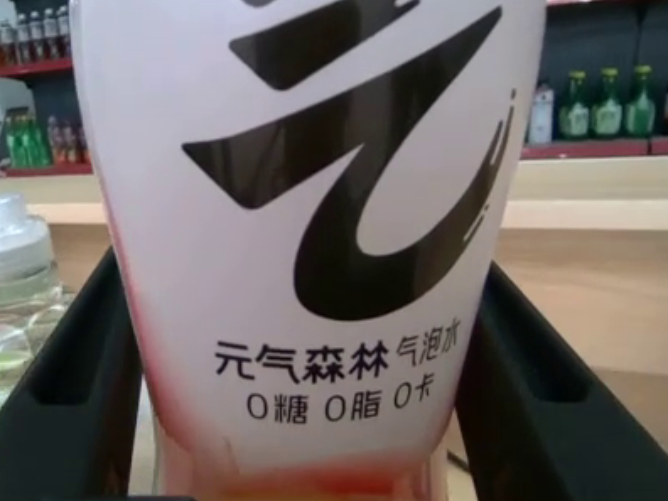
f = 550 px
Question: Could you estimate how far the pink-and-white labelled plastic bottle at pixel (302, 210) is from the camera?
[A] 4.2 inches [B] 2.5 inches [C] 1.5 inches
Answer: B

Question: Could you estimate how far point (157, 176) is from the camera?
[A] 4.1 inches [B] 2.5 inches [C] 6.9 inches [D] 1.5 inches
Answer: B

Question: Could you estimate how far point (597, 468) is from the camera?
[A] 2.9 inches [B] 1.8 inches [C] 0.6 inches [D] 1.1 inches
Answer: A

Question: Could you estimate how far point (397, 167) is from the camera?
[A] 4.9 inches [B] 2.5 inches [C] 9.6 inches [D] 1.3 inches
Answer: B

Question: Could you estimate how far point (68, 100) is from the camera?
[A] 84.3 inches [B] 140.1 inches [C] 30.6 inches [D] 50.8 inches
Answer: A

